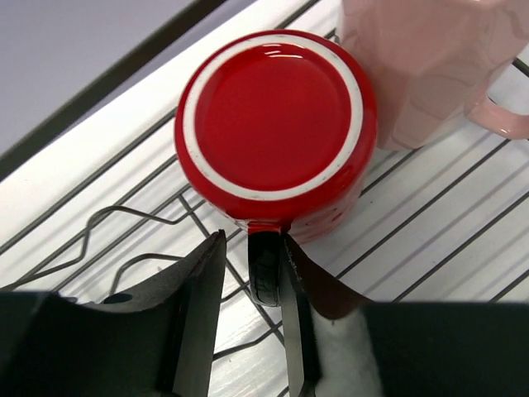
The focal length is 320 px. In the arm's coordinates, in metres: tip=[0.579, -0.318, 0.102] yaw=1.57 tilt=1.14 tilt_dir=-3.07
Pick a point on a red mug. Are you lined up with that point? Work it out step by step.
Red mug: pixel (276, 121)
Where the gripper would land if lowered vertically: (250, 239)
Gap right in the image ≈ 0.016 m
Gap up in the image ≈ 0.039 m
Image right, in the arm's axes = (cos(yaw), sin(yaw)) = (cos(1.57), sin(1.57)) = (0.001, 1.000)
Image up, in the arm's axes = (-sin(yaw), cos(yaw)) = (-1.000, 0.001)
Move = gap right × image right + gap up × image up = 0.016 × (0.001, 1.000) + 0.039 × (-1.000, 0.001) = (-0.039, 0.016) m
Target = tip + move = (0.579, -0.318) + (-0.039, 0.016) = (0.540, -0.302) m
Length of the move = √((-0.039)² + 0.016²) = 0.042 m
Lined up (within 0.02 m)? 0.042 ≥ 0.02, so no
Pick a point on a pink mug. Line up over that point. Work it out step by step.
Pink mug: pixel (432, 55)
Where the gripper would land if lowered vertically: (250, 239)
Gap right in the image ≈ 0.074 m
Gap up in the image ≈ 0.060 m
Image right, in the arm's axes = (cos(yaw), sin(yaw)) = (cos(1.57), sin(1.57)) = (0.001, 1.000)
Image up, in the arm's axes = (-sin(yaw), cos(yaw)) = (-1.000, 0.001)
Move = gap right × image right + gap up × image up = 0.074 × (0.001, 1.000) + 0.060 × (-1.000, 0.001) = (-0.060, 0.074) m
Target = tip + move = (0.579, -0.318) + (-0.060, 0.074) = (0.519, -0.244) m
Length of the move = √((-0.060)² + 0.074²) = 0.095 m
Already lined up (within 0.02 m)? 0.095 ≥ 0.02, so no
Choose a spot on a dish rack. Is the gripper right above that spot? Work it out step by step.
Dish rack: pixel (436, 229)
Where the gripper would land if lowered vertically: (250, 239)
Gap right in the image ≈ 0.105 m
Gap up in the image ≈ 0.014 m
Image right, in the arm's axes = (cos(yaw), sin(yaw)) = (cos(1.57), sin(1.57)) = (0.001, 1.000)
Image up, in the arm's axes = (-sin(yaw), cos(yaw)) = (-1.000, 0.001)
Move = gap right × image right + gap up × image up = 0.105 × (0.001, 1.000) + 0.014 × (-1.000, 0.001) = (-0.014, 0.105) m
Target = tip + move = (0.579, -0.318) + (-0.014, 0.105) = (0.565, -0.213) m
Length of the move = √((-0.014)² + 0.105²) = 0.106 m
Lined up (within 0.02 m)? 0.106 ≥ 0.02, so no
